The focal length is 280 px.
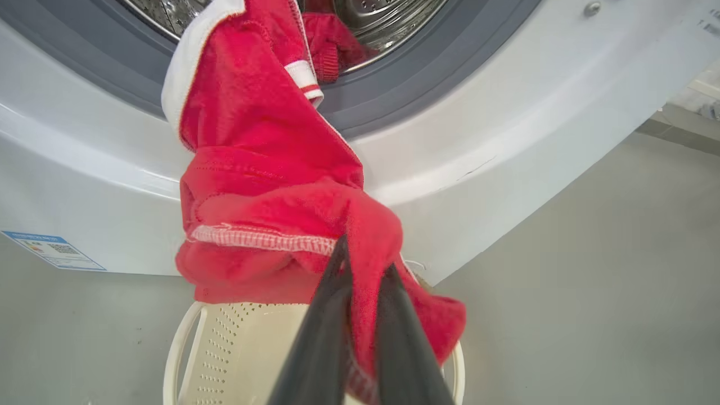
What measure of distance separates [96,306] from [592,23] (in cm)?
62.8

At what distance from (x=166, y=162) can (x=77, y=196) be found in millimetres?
112

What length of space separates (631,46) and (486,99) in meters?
0.09

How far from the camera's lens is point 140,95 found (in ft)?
0.64

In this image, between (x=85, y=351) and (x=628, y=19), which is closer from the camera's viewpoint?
(x=628, y=19)

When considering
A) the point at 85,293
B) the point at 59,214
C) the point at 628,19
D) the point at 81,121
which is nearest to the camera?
the point at 628,19

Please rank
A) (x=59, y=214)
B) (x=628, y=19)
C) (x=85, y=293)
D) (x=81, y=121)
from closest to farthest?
(x=628, y=19) → (x=81, y=121) → (x=59, y=214) → (x=85, y=293)

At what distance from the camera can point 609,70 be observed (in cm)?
17.7

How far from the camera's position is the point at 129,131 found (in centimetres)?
21.9

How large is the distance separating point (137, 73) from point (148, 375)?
0.38 m

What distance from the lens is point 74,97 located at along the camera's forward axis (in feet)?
0.62

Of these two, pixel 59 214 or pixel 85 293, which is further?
pixel 85 293

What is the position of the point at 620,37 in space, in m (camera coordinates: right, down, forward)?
(0.162, -0.113, 0.159)

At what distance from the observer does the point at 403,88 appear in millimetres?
208

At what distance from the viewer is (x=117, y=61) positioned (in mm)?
176

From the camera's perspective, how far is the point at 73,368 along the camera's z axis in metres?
0.34

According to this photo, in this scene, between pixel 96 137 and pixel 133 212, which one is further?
pixel 133 212

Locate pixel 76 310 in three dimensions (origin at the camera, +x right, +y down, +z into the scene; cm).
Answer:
(-41.0, 13.4, 36.8)

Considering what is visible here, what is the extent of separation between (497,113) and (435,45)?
0.08m

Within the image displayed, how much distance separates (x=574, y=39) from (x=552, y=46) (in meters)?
0.01

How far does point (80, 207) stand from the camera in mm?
276

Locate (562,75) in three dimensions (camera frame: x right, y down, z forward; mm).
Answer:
(143, -101, 187)

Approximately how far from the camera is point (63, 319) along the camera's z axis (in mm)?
358
